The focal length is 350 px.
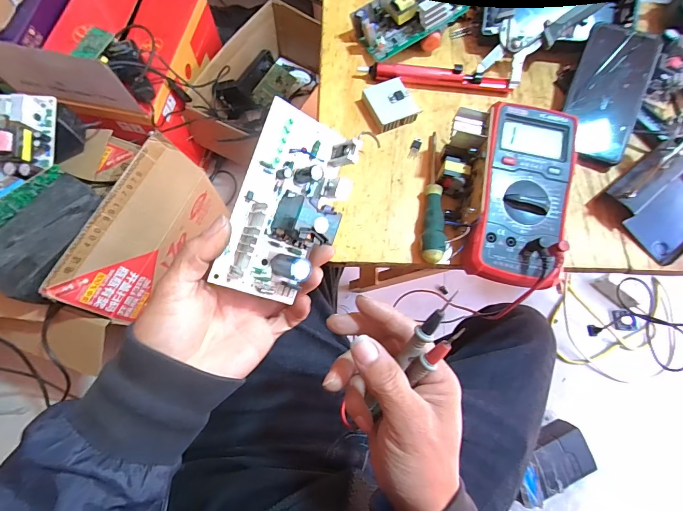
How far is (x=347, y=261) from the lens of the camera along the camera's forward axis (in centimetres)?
36.2

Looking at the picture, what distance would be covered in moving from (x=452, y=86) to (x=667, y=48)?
25.2 cm

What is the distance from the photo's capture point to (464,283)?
911 mm

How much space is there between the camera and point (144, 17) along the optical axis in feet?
2.710

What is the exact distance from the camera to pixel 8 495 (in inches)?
8.30

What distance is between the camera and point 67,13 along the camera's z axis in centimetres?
81.7

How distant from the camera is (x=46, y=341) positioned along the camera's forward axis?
58.2 centimetres

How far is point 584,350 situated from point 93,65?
121.4 centimetres

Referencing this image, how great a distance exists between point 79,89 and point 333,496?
836 mm

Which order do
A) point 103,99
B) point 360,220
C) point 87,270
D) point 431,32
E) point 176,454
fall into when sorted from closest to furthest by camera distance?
point 176,454 → point 360,220 → point 431,32 → point 87,270 → point 103,99

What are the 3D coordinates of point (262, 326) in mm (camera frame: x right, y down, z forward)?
(-66, 60, 298)

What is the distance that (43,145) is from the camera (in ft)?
1.958

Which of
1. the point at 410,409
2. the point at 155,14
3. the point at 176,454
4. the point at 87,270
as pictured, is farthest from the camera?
the point at 155,14

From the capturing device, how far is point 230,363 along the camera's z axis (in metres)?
0.267

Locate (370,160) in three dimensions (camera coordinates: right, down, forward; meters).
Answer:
(0.033, -0.106, 0.398)

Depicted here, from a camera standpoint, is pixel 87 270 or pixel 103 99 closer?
pixel 87 270

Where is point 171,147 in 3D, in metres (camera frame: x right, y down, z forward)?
(-0.296, -0.188, 0.620)

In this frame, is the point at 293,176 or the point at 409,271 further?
the point at 409,271

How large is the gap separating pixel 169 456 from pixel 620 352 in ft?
3.587

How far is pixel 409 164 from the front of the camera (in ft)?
1.304

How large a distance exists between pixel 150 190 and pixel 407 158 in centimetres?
45.3

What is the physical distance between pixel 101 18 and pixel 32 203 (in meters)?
0.634

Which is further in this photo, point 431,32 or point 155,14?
point 155,14
